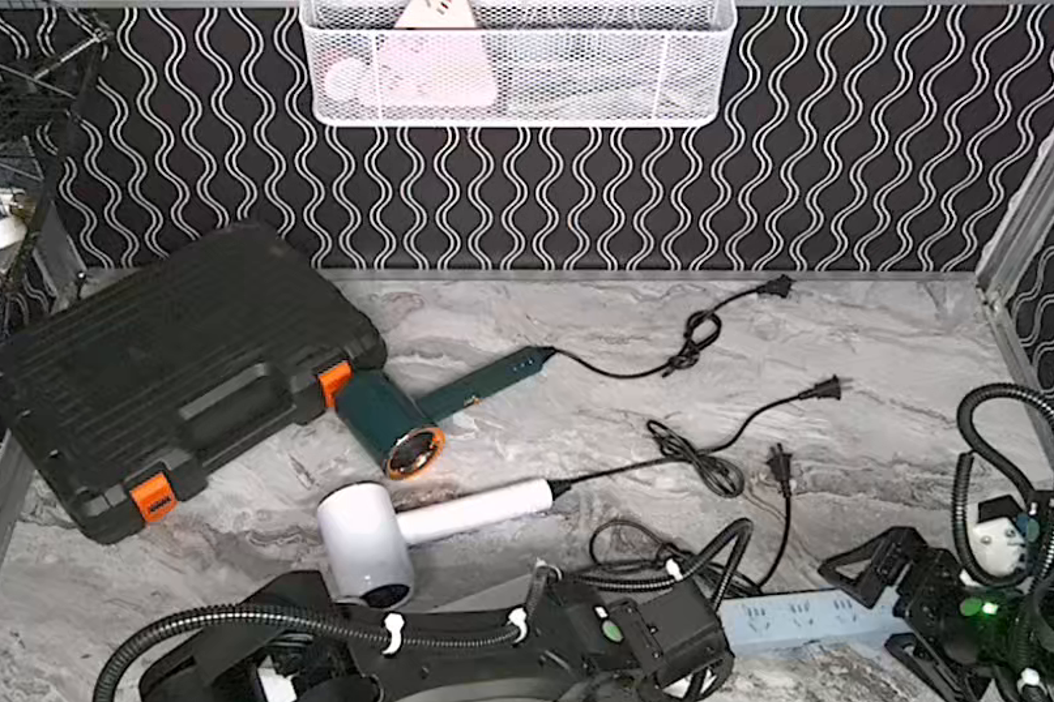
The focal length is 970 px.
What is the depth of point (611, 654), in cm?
62.2
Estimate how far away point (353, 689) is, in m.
0.47
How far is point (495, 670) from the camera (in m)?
0.55
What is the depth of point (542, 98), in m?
0.92
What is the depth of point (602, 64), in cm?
96.8
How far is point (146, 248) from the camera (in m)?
1.25
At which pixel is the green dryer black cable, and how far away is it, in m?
(703, 328), 1.174 m
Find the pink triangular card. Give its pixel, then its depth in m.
(435, 55), 0.874 m
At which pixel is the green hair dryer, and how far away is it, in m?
(402, 429), 0.994 m
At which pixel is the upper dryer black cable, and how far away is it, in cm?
(711, 463), 103.7 cm
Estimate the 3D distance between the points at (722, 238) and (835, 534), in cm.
41.1
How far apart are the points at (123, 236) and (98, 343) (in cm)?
21.2
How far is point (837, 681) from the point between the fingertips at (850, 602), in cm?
14.4
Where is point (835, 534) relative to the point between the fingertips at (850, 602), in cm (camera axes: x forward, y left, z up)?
20.2, -6.1, 2.3
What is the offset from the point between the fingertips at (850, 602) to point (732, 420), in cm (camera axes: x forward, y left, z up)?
28.3, 2.4, 13.6
